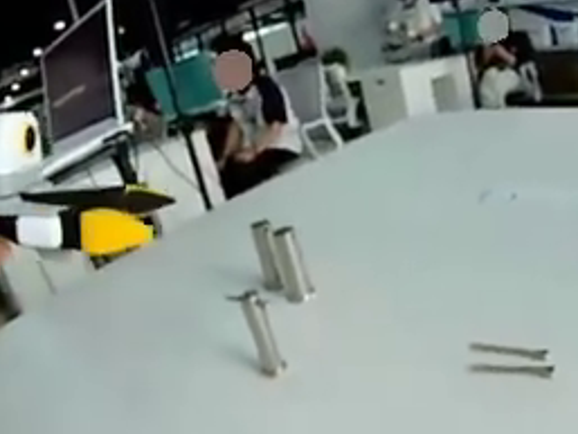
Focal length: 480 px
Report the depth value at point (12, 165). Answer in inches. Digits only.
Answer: 12.4
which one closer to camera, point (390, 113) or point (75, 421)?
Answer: point (75, 421)
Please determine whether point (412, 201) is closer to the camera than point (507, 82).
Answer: yes
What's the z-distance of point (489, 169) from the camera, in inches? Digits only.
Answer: 24.9
